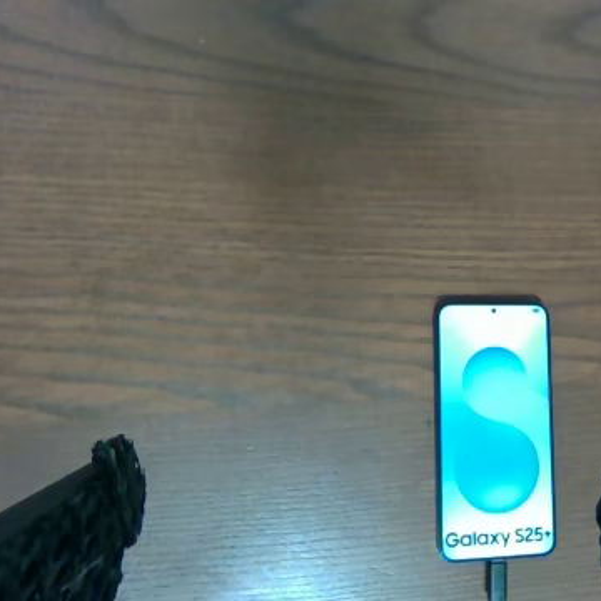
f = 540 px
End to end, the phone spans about 0.162 m.
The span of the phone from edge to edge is 0.075 m.
